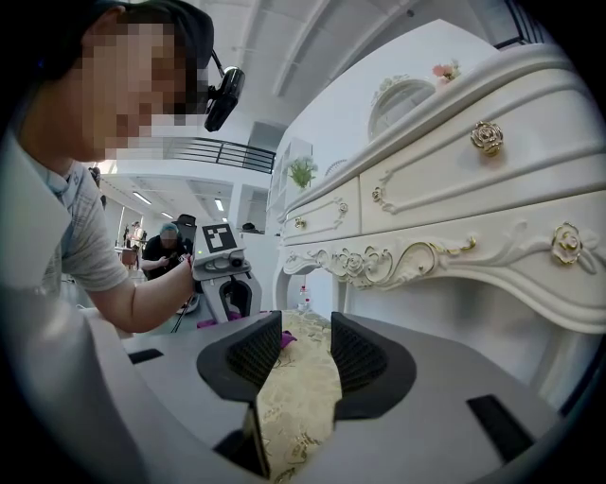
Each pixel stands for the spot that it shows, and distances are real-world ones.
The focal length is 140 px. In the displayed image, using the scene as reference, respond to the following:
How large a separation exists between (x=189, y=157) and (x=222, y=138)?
1.066m

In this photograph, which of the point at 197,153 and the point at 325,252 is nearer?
the point at 325,252

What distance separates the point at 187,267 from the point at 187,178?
13.589 ft

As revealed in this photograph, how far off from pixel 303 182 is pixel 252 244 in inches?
29.67

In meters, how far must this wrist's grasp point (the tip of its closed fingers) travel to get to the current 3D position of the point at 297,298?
1.253

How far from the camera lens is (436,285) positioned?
40.2 centimetres

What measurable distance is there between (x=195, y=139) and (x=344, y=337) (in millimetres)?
5140

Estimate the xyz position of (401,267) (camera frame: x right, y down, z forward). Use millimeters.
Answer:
(118, 32, 157)

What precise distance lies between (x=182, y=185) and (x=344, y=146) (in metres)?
4.388

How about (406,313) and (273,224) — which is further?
(273,224)

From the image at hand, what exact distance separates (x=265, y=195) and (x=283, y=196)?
2.583m

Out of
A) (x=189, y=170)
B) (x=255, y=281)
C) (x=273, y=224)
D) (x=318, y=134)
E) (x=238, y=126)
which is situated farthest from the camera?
(x=238, y=126)

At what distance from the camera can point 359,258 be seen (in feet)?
0.723

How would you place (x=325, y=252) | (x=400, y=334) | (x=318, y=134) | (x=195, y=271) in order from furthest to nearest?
(x=318, y=134) > (x=325, y=252) > (x=195, y=271) > (x=400, y=334)

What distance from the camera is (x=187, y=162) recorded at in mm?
2768

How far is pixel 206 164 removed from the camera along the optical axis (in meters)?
2.968

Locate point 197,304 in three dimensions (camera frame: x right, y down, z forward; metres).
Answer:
(-1.079, 0.620, 1.139)

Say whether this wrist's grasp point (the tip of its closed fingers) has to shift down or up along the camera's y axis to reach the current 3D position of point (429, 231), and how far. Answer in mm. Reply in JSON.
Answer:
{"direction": "up", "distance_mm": 65}

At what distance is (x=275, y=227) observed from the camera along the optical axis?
1964 millimetres

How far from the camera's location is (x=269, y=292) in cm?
117.1

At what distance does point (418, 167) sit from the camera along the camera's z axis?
0.467 feet

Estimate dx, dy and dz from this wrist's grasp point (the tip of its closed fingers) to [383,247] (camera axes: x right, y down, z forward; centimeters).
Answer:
(11.5, -4.6, 8.1)

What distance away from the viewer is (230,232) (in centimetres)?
24.3

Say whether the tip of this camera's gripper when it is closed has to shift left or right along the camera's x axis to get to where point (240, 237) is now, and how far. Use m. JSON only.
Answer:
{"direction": "left", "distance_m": 0.118}

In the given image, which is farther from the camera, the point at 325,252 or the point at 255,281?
the point at 325,252

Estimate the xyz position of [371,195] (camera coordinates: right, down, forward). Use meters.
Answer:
(0.108, -0.079, 0.221)

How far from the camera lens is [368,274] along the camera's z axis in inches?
7.99
